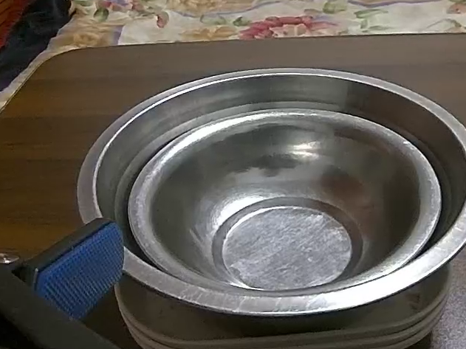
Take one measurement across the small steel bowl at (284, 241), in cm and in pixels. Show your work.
Physical size ≈ 13.9 cm
Edge pixels: (128, 199), (441, 199)
Size in the image = 441 - 128 = 313 px
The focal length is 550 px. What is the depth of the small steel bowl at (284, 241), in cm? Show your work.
Distance from the camera = focal length * physical size / size in the image = 550 * 13.9 / 313 = 24.4 cm
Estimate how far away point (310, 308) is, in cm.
17.1
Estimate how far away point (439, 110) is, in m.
0.26
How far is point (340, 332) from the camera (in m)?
0.19
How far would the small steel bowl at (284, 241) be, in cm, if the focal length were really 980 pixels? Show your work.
Distance from the camera = focal length * physical size / size in the image = 980 * 13.9 / 313 = 43.5 cm
